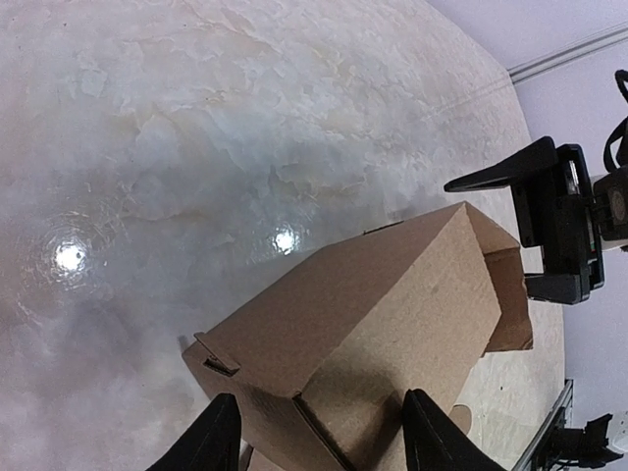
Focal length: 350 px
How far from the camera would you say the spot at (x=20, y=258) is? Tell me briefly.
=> Seen from the camera, the spot at (x=20, y=258) lies at a depth of 11.3 cm.
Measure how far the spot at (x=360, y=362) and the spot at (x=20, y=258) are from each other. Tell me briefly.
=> Going straight from the spot at (x=360, y=362) to the spot at (x=20, y=258) covers 14.6 cm.
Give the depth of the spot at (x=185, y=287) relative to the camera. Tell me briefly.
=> The distance between the lens and the spot at (x=185, y=287) is 16.1 cm.
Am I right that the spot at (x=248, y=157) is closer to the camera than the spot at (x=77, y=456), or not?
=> no
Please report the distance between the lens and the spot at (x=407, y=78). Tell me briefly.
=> From the viewpoint of this photo, the spot at (x=407, y=78) is 32.8 cm away.
